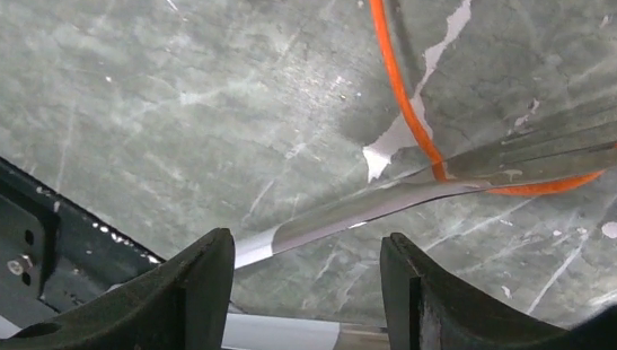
the point at (x=557, y=35)-to-point at (x=84, y=198) depth gap ... 114mm
the point at (x=183, y=338)-to-point at (x=517, y=267) depth gap ... 87mm
the point at (x=112, y=312)-to-point at (x=276, y=114) depth gap ... 112mm
the point at (x=195, y=268) z-depth ... 111mm
